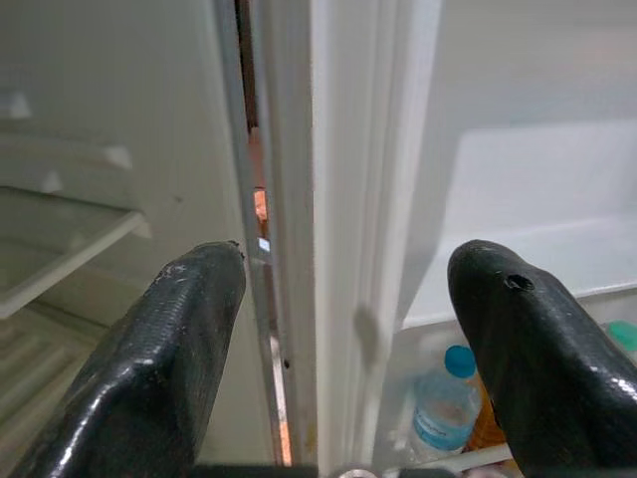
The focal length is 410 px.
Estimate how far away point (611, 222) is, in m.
0.346
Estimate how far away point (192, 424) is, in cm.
7.0
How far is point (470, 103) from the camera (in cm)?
26.1
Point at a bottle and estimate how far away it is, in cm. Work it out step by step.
Pixel: (448, 395)
Endpoints: (416, 401), (480, 407)
Size in the image = sqrt((480 - 416)^2 + (407 - 401)^2) = 64 px
True size: about 6.2 cm
Distance = focal length * true size / size in the image = 410 * 6.2 / 64 = 39.7 cm
